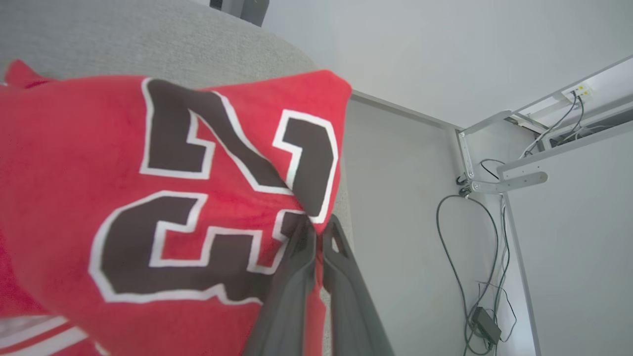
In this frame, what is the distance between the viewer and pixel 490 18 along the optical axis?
0.589 m

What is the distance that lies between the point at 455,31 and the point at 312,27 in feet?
1.218

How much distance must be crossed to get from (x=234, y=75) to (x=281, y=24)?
14.59 inches

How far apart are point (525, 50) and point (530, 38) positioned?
4.4cm

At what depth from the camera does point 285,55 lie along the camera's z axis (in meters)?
0.322

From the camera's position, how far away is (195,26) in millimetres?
254

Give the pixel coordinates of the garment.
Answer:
[74,163]

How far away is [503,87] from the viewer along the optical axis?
0.854 m

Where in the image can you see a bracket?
(504, 180)

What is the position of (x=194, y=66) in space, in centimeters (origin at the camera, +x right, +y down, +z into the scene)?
(-11.5, -10.6, 23.3)

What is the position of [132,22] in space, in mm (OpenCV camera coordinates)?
(-165, -141, 217)

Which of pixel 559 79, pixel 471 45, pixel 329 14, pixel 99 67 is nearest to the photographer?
pixel 99 67

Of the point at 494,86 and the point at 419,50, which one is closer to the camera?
the point at 419,50

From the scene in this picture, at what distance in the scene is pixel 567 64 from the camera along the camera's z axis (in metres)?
0.767

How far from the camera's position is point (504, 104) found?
37.79 inches

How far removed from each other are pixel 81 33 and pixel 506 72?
1.033 meters

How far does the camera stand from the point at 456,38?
25.23 inches

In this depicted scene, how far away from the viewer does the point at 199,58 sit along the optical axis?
0.787 ft

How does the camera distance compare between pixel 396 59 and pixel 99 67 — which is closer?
pixel 99 67
